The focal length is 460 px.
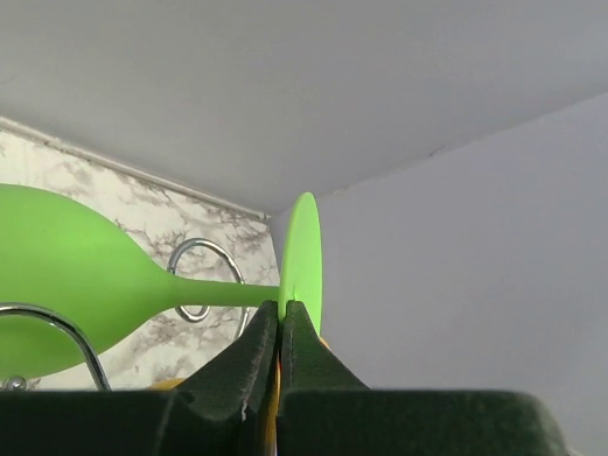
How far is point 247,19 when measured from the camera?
476 millimetres

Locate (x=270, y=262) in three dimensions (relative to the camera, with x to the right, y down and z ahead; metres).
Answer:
(-0.075, 0.078, 1.017)

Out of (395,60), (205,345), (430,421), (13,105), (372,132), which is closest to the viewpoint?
(430,421)

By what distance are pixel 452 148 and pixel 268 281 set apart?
1.545 ft

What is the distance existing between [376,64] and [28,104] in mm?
422

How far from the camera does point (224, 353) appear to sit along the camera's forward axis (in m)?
0.097

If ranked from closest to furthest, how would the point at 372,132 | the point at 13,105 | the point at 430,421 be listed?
the point at 430,421
the point at 13,105
the point at 372,132

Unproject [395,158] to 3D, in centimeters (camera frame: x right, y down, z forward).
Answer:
(18.3, -14.0, 92.8)

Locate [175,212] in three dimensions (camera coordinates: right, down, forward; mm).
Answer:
(-216, -25, 773)

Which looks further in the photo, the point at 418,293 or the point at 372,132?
the point at 418,293

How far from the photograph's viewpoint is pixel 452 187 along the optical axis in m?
0.933

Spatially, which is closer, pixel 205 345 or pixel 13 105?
pixel 13 105

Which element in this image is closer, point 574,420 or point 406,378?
point 574,420

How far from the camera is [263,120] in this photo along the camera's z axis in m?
0.676

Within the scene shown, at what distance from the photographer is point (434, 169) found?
95.5 centimetres

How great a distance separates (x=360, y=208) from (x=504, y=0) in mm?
547

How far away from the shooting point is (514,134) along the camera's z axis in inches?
35.22

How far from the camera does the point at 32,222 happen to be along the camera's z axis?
0.160 meters

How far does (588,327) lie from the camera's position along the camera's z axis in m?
0.784

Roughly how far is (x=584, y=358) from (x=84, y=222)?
0.867 metres

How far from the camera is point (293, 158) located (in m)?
0.826

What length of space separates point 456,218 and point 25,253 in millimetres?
865

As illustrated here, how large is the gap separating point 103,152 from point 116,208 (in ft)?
0.274
